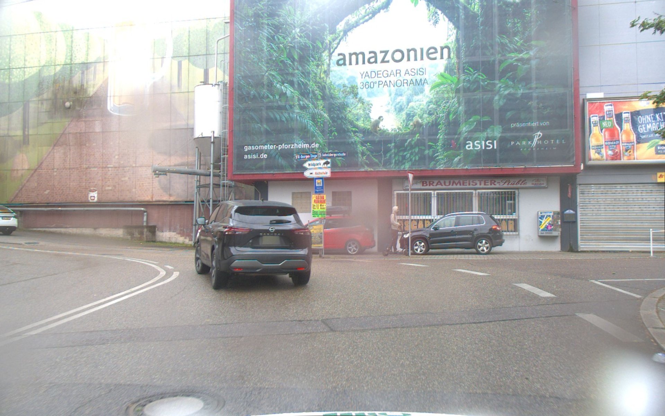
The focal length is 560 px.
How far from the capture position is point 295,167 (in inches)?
1034

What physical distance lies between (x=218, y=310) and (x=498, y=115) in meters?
19.1

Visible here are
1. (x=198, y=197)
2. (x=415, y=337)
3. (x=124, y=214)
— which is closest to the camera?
(x=415, y=337)

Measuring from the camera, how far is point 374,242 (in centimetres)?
2476

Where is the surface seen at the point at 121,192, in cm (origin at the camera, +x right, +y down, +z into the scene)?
(-1465, -78, 3787)

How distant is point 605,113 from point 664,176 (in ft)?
11.5

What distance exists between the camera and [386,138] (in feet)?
83.7

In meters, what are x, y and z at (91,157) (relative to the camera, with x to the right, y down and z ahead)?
(-16.97, -3.11, 38.46)

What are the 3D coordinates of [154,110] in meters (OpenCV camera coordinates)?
(-12.29, -6.05, 37.54)

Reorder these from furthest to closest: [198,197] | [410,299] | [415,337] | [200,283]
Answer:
[198,197], [200,283], [410,299], [415,337]

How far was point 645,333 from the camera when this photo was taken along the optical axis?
655cm

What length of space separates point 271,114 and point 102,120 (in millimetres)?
17274

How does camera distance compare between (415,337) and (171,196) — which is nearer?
(415,337)

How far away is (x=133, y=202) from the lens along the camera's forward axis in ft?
122

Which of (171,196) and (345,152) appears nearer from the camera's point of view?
(345,152)

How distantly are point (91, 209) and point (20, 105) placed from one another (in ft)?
31.6

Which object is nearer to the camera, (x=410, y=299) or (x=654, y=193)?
(x=410, y=299)

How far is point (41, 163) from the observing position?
39.2 metres

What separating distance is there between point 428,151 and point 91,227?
2469 cm

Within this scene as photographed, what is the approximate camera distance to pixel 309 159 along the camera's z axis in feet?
74.3

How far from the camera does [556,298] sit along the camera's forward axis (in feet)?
29.6

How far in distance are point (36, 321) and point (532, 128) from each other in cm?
2128

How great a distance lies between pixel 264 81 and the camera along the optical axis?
26922 millimetres
